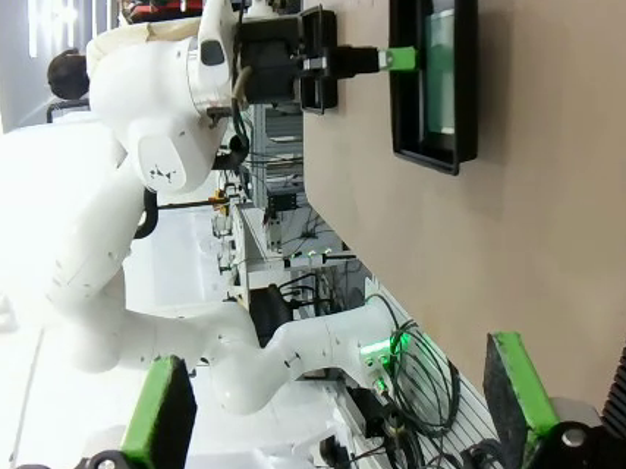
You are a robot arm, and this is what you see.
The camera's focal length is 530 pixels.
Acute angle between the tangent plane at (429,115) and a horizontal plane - 4°
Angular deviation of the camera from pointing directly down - 75°
